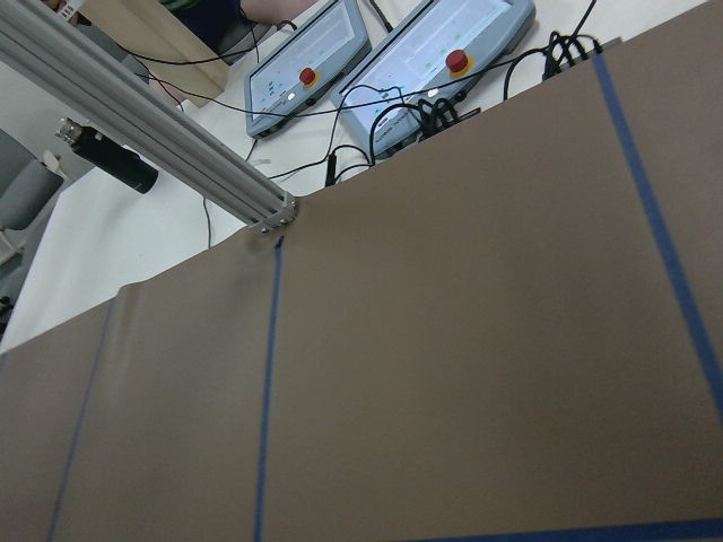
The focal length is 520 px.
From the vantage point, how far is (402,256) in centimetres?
52.2

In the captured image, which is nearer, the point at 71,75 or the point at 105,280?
the point at 71,75

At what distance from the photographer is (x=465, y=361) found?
0.428 meters

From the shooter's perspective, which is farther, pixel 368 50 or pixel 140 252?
pixel 140 252

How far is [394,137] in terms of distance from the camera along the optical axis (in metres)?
0.731

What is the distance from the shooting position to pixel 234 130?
44.15 inches

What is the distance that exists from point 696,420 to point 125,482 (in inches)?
24.08

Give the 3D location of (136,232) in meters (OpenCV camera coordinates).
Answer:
(-0.523, -0.086, 1.205)

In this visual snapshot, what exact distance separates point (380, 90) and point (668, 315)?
22.51 inches

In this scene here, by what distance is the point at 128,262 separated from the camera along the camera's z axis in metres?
1.160

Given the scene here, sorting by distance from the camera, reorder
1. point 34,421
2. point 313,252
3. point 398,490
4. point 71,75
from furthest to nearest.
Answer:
point 34,421 > point 313,252 > point 71,75 > point 398,490

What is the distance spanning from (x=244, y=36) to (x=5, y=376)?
3.395 ft

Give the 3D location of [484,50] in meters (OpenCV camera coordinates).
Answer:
(0.161, -0.291, 0.694)

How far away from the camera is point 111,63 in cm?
48.4

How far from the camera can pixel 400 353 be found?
47.2cm

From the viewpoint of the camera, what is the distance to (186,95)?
4.102 ft

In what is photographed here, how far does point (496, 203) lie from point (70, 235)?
4.483ft

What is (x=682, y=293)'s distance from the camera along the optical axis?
35.2 cm

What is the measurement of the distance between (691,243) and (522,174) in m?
0.157

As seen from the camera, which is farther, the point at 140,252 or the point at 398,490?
the point at 140,252

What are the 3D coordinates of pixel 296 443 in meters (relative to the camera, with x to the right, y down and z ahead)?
(-0.063, 0.167, 0.500)

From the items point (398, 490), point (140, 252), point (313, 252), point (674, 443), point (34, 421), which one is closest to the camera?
point (674, 443)

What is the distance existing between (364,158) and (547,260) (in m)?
0.429
